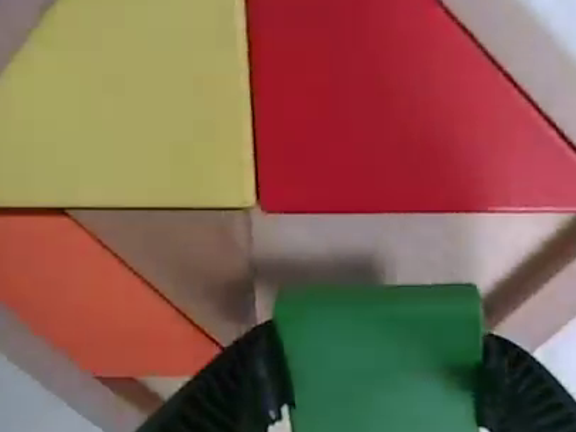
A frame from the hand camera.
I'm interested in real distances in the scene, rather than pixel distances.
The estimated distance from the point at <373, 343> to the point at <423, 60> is 5.0 cm.
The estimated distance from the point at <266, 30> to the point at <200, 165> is 2.6 cm.
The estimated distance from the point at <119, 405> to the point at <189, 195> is 4.9 cm.
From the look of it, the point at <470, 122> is 11.1 cm from the camera.
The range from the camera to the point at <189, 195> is 12.2 cm.
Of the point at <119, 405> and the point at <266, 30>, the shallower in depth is the point at <266, 30>.
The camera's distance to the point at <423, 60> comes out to 10.9 cm.
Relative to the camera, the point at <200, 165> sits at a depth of 12.0 cm.
